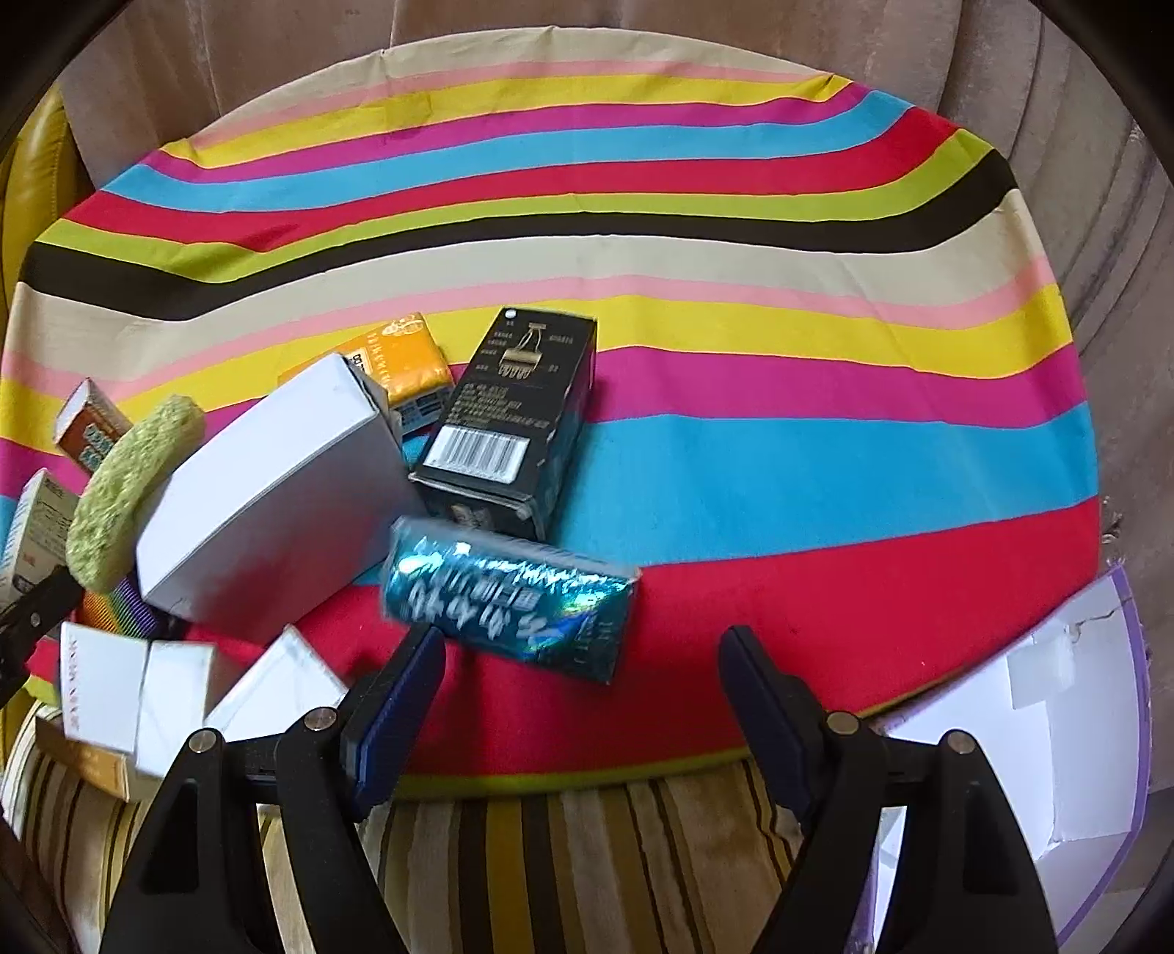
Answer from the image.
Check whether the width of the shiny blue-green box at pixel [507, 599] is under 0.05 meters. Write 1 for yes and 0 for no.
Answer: 1
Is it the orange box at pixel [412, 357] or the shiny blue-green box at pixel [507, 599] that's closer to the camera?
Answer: The shiny blue-green box.
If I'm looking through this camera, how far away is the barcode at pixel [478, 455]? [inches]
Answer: About 5.0 inches.
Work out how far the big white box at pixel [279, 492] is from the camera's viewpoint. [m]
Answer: About 0.094 meters.
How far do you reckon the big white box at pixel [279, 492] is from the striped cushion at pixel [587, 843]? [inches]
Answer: About 4.9 inches.
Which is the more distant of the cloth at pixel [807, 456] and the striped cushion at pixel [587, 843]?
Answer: The cloth.
